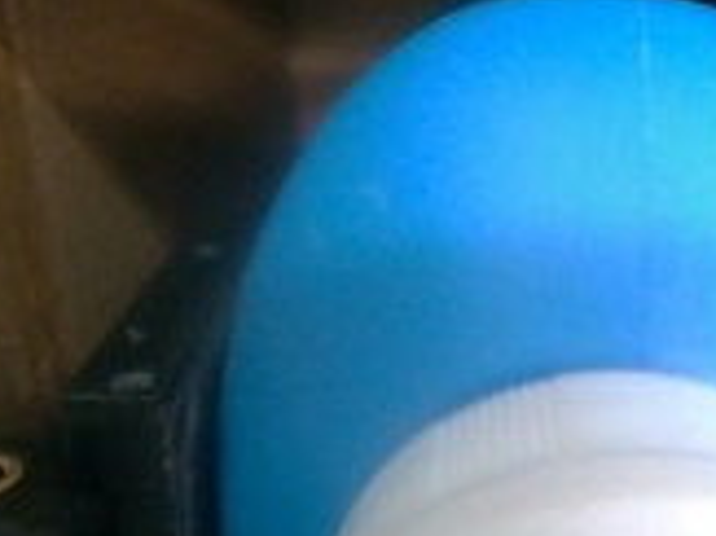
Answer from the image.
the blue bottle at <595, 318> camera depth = 69 mm
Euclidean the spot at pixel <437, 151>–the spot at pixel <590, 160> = 12 mm
